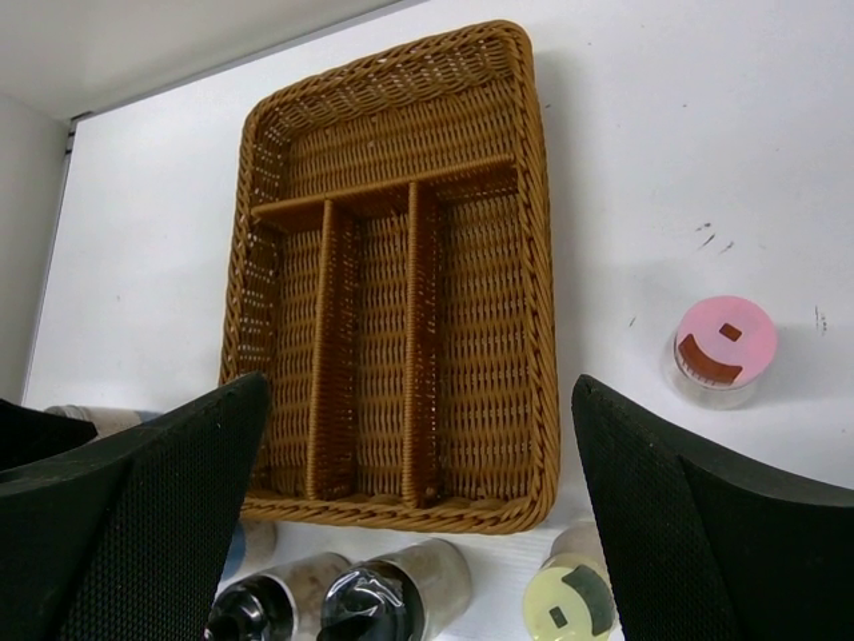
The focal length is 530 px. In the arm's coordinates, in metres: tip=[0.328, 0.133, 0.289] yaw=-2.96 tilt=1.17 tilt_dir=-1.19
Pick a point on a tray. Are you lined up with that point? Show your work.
Tray: pixel (390, 301)
Spot straight below the gripper: (588, 428)
Error right in the image ≈ -0.166 m
Error up in the image ≈ 0.114 m
Image right, in the arm's axes = (cos(yaw), sin(yaw)) = (cos(-2.96), sin(-2.96)) = (-0.984, -0.181)
Image up, in the arm's axes = (-sin(yaw), cos(yaw)) = (0.181, -0.984)
Move = error right * image right + error up * image up = -0.166 * (-0.984, -0.181) + 0.114 * (0.181, -0.984) = (0.184, -0.082) m
Goal = tip + move = (0.328, 0.133) + (0.184, -0.082) = (0.512, 0.051) m
Distance to move = sqrt(0.184^2 + (-0.082)^2) = 0.201 m
Lined up (within 0.02 m)? 0.201 >= 0.02, so no
